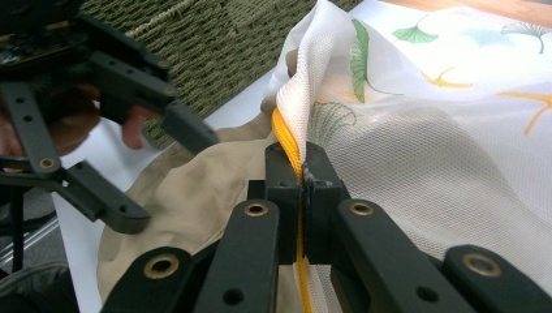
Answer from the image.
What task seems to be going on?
Grippers seem to be handling a fabric item, with one holding its edge.
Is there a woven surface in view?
Yes, there is.
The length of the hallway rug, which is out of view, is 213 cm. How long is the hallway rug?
213 cm
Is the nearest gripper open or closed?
Closed, pinching fabric.
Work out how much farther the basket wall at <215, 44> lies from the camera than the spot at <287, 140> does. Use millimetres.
198
